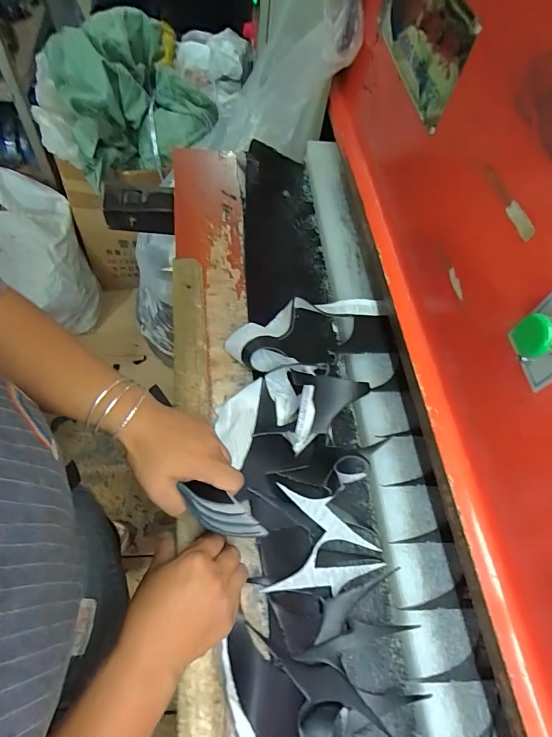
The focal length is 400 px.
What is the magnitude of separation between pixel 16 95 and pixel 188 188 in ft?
2.85

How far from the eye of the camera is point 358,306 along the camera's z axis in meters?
0.59

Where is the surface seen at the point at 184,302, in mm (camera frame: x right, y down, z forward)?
(-120, -85, 536)

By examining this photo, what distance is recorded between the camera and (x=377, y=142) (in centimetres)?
76.3

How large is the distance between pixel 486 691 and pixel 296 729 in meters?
0.19

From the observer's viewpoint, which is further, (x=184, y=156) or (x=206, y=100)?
(x=206, y=100)

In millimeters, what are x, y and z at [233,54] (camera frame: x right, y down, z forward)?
(-126, -938, 1284)

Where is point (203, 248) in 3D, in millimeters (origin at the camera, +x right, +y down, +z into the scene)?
(-114, -186, 649)

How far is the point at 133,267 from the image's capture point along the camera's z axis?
166.4cm

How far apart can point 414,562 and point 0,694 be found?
1.235ft

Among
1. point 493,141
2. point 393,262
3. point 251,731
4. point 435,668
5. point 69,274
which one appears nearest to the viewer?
point 251,731

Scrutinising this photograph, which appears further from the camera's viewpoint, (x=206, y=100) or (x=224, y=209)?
(x=206, y=100)

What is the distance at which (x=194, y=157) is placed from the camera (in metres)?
0.75

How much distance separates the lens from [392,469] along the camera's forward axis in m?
0.48

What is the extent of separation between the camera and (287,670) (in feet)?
1.21

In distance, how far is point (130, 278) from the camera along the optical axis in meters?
1.70

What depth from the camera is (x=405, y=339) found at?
20.23 inches

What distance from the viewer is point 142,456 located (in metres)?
0.36

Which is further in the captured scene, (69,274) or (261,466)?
(69,274)

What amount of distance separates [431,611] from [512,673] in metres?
0.08

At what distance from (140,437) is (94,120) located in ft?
3.62

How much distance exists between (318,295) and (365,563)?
1.325 feet

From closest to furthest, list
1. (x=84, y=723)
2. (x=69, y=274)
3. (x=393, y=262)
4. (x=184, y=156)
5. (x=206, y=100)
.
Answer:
1. (x=84, y=723)
2. (x=393, y=262)
3. (x=184, y=156)
4. (x=206, y=100)
5. (x=69, y=274)
